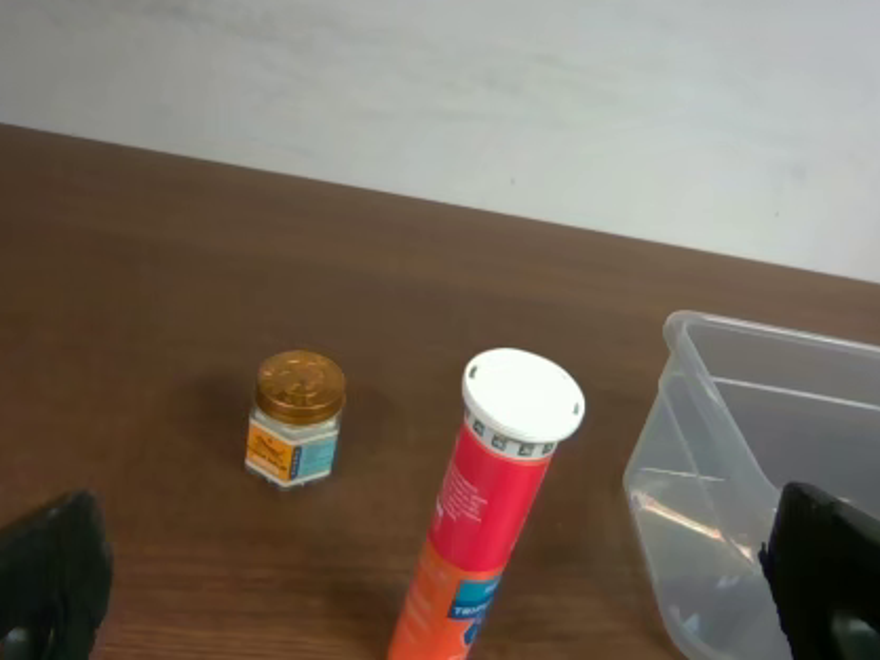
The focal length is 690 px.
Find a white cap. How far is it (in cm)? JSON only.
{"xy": [524, 397], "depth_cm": 18.1}
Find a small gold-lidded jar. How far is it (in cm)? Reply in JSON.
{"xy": [300, 378], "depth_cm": 30.0}
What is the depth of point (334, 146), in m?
0.608
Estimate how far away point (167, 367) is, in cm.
36.7
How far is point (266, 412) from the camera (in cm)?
29.7
